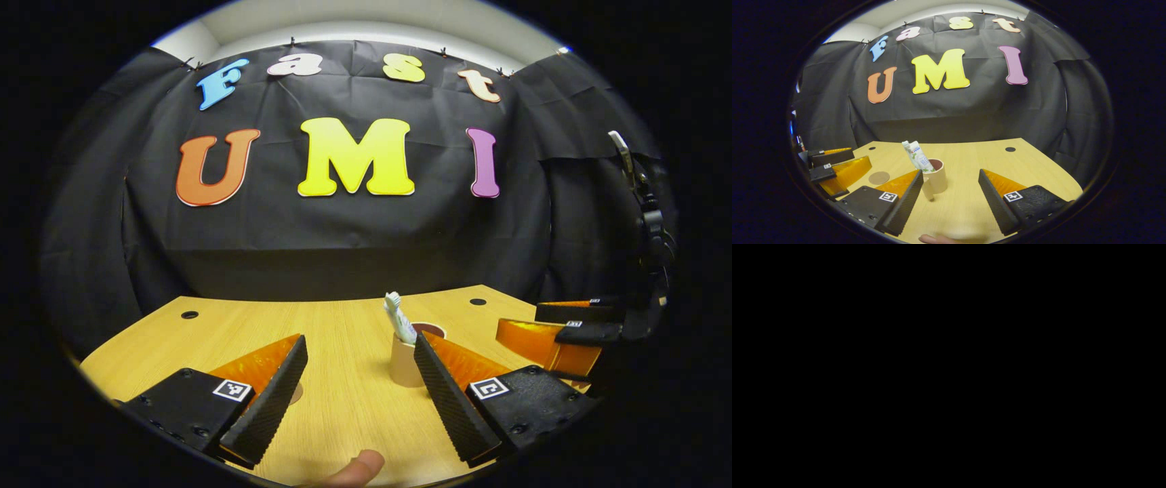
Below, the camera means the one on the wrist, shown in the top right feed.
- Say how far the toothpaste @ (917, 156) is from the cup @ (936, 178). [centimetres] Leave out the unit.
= 7.7
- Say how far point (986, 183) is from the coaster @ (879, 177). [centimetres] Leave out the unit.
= 39.3
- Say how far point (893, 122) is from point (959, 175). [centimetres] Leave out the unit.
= 56.3
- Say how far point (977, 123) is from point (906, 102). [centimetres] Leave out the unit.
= 45.3
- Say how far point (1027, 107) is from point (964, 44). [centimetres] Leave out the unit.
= 57.8
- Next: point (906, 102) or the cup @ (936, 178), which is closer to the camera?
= cup @ (936, 178)
